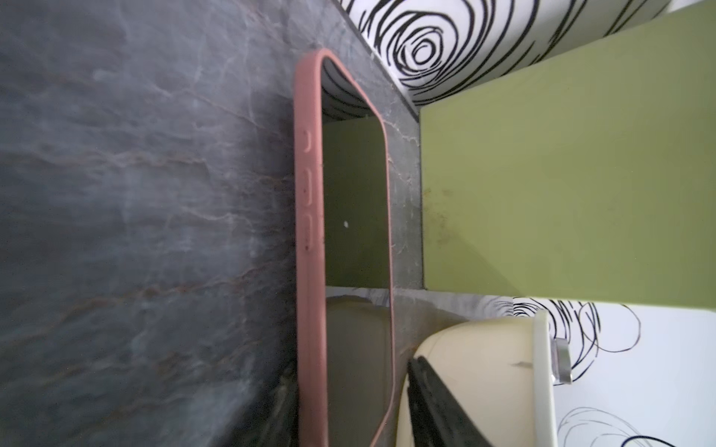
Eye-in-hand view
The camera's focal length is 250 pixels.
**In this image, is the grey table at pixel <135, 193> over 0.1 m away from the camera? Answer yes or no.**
No.

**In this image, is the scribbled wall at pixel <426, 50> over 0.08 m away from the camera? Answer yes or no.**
Yes.

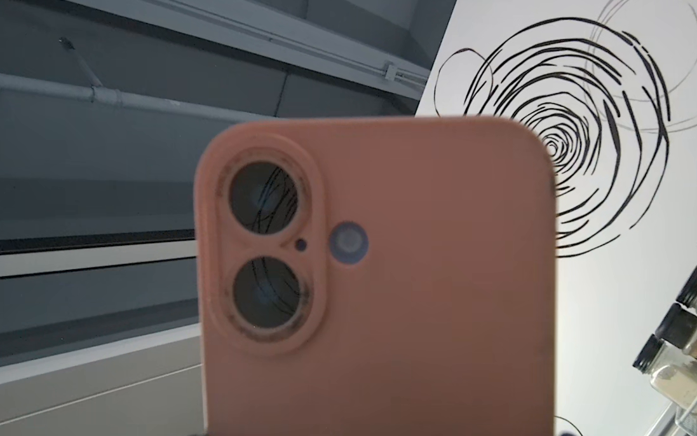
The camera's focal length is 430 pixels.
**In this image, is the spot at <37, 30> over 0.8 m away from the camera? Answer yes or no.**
Yes.

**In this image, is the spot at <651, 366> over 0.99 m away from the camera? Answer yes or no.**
No.

